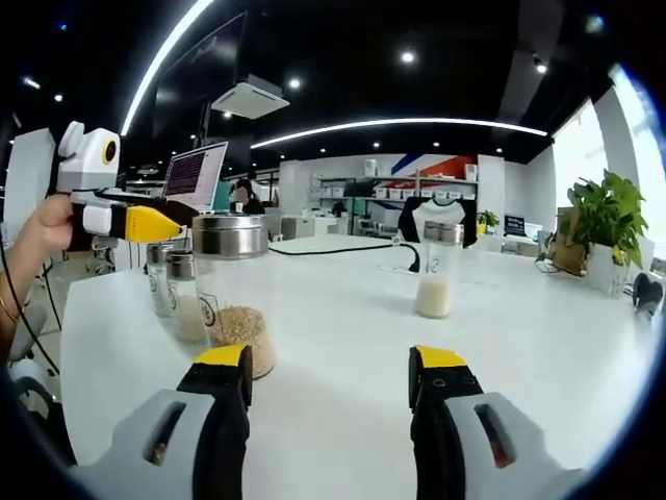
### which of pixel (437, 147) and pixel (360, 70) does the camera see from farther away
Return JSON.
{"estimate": "pixel (437, 147)"}

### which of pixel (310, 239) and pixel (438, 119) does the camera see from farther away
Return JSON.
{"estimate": "pixel (438, 119)"}

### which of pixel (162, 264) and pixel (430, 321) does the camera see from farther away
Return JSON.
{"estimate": "pixel (430, 321)"}

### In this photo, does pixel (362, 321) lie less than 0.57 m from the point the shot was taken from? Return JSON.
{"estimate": true}

